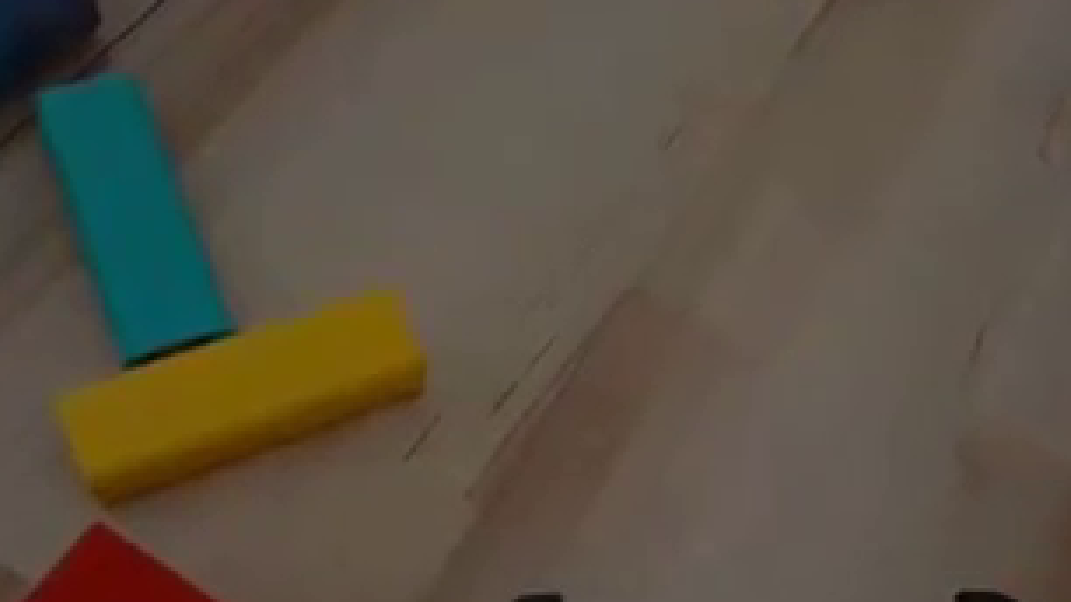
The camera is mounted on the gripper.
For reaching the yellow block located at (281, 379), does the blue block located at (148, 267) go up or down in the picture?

down

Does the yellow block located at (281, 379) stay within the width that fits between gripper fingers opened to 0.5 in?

no

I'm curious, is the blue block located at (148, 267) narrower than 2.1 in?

yes

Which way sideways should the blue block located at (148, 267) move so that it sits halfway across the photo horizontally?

right

